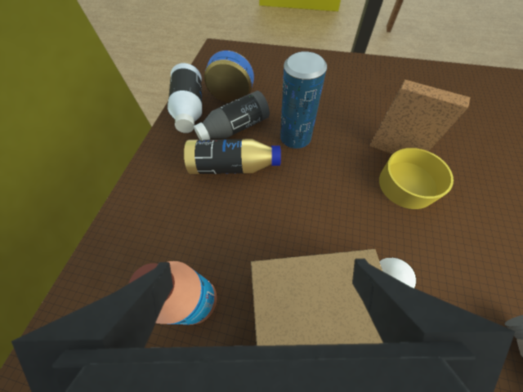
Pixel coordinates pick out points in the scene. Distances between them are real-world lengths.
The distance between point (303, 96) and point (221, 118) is 137 mm.
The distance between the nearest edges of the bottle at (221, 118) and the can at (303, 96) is 31 mm.
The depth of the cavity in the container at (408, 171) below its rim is 29 mm.
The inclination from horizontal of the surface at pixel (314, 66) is 0°.
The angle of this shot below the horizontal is 61°.
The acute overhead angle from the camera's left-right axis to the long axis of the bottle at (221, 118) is 33°.
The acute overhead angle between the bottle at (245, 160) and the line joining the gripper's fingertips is 1°.
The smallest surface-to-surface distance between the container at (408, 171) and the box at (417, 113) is 6 mm.
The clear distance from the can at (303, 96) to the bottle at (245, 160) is 25 mm.
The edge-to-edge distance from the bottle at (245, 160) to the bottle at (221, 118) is 9 mm.
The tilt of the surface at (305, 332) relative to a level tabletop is 0°.
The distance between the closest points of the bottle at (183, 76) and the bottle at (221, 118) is 5 mm.
